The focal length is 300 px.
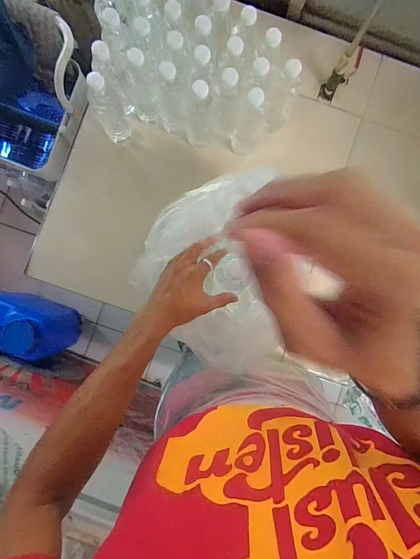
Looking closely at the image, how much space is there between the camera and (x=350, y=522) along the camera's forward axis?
20.6cm

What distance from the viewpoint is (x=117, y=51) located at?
555 mm

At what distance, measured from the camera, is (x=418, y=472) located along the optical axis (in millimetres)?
269

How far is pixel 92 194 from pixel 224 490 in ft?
2.090

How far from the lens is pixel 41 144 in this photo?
79.4 centimetres

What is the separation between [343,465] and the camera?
0.851 ft

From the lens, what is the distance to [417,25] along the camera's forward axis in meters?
0.643

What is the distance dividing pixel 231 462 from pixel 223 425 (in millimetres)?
53

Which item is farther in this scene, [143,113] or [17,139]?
[17,139]

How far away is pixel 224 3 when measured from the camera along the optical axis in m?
0.539

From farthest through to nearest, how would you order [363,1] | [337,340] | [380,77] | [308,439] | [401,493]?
[380,77] > [363,1] > [308,439] > [401,493] > [337,340]

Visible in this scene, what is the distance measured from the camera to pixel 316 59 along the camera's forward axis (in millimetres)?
708

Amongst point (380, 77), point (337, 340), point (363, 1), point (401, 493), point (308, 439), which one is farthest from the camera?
point (380, 77)

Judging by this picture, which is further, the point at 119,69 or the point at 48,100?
the point at 48,100

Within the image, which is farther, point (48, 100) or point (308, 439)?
point (48, 100)

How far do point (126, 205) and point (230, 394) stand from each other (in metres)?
0.502

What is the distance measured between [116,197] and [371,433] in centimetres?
65.6

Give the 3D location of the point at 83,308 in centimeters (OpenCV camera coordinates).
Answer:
(-61.1, 14.1, 146.1)

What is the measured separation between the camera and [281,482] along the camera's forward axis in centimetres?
25.5

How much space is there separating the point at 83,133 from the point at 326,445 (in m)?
0.712

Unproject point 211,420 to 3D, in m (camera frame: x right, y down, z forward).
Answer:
(0.002, 0.158, 0.340)

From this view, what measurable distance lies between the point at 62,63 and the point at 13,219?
3.162 ft

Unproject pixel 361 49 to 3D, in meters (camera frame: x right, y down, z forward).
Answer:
(0.337, -0.513, 0.674)
